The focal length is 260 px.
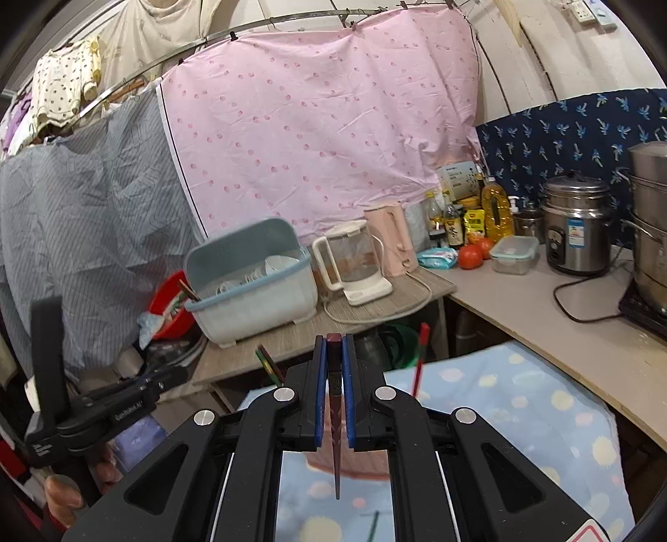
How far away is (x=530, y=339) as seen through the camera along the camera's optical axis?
409 mm

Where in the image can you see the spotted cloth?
(542, 421)

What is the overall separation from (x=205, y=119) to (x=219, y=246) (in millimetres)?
498

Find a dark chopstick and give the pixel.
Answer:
(334, 417)

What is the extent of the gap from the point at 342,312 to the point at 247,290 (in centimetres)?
27.7

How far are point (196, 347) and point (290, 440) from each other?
0.871 m

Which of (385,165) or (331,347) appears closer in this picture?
(331,347)

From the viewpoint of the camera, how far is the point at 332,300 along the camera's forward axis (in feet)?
2.776

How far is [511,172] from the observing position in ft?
2.910

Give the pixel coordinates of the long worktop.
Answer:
(563,334)

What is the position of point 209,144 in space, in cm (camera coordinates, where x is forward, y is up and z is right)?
(76.6, 49.8, -45.9)

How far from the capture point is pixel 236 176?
83.0 cm

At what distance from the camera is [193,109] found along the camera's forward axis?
0.703 meters

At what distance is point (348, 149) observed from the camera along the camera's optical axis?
885mm

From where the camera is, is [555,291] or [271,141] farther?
[271,141]

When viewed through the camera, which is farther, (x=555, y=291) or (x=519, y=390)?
(x=555, y=291)

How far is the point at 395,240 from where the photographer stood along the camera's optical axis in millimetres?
815

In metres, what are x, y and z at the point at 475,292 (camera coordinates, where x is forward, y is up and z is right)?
(0.655, -0.032, 0.396)

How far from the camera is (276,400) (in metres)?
0.073

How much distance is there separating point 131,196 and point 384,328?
3.575 ft
